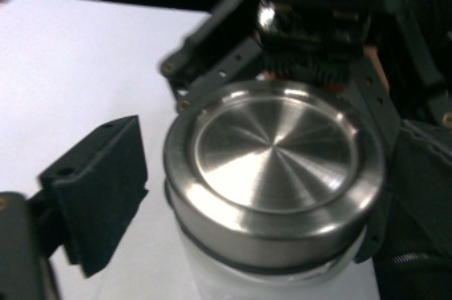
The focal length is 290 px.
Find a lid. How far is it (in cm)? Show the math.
Pixel: (274, 153)
Edges: (168, 176), (382, 176)
Size in the image = 382 − 168 = 214 px
True size ≈ 6.4 cm
Distance from the camera = focal length × true size / size in the image = 290 × 6.4 / 214 = 8.7 cm
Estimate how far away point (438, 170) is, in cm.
7.3
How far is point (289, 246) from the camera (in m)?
0.076
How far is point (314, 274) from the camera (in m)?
0.089
